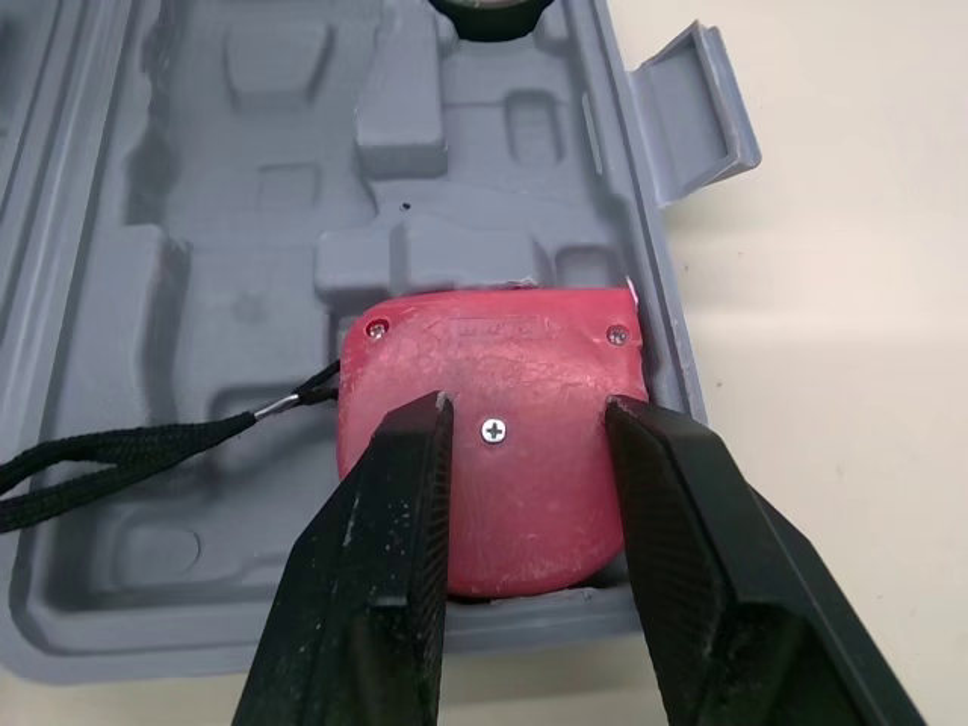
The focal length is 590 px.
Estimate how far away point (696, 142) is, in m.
0.119
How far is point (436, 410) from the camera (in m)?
0.090
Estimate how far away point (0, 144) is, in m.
0.122
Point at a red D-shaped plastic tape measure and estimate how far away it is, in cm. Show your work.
Pixel: (530, 363)
Edge pixels: (492, 291), (492, 596)
Apparent span = 596 − 291 = 305 px
Actual span ≈ 5.4 cm
Depth = focal length × actual span / apparent span = 590 × 5.4 / 305 = 10.4 cm
